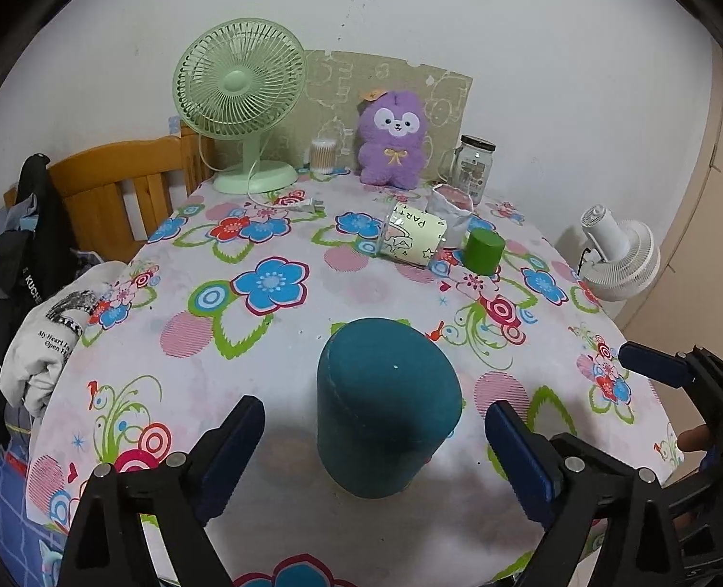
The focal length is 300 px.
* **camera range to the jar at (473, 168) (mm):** 522
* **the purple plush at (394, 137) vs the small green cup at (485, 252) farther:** purple plush
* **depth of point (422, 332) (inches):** 10.8
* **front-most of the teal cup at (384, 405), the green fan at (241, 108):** teal cup
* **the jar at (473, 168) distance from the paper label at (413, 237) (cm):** 32.0
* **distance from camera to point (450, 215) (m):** 0.369
